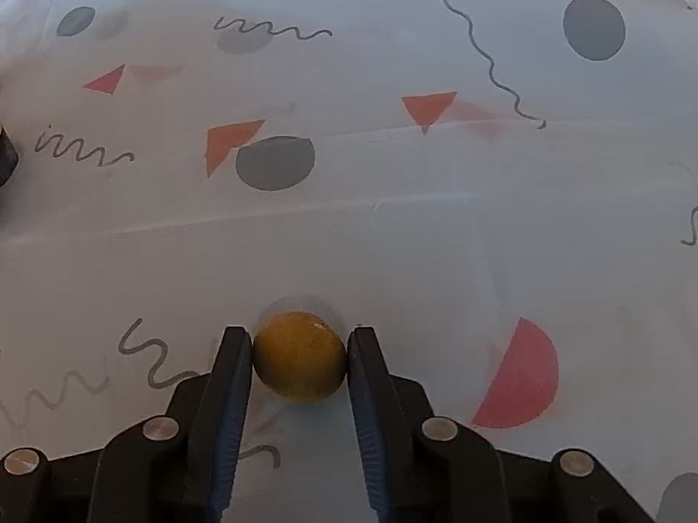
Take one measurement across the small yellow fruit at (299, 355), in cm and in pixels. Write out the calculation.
Actual span ≈ 2.5 cm
Edges: (299, 310), (299, 403)
Span in the image = 403 - 310 = 93 px
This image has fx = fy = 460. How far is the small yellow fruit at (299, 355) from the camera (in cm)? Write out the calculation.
Depth = focal length · actual span / span in the image = 460 · 2.5 / 93 = 12.4 cm
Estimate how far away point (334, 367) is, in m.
0.114
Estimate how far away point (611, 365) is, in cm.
11.3
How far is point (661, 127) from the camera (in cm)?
15.7
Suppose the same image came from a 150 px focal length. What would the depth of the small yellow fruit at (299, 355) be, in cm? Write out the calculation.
Depth = focal length · actual span / span in the image = 150 · 2.5 / 93 = 4.0 cm
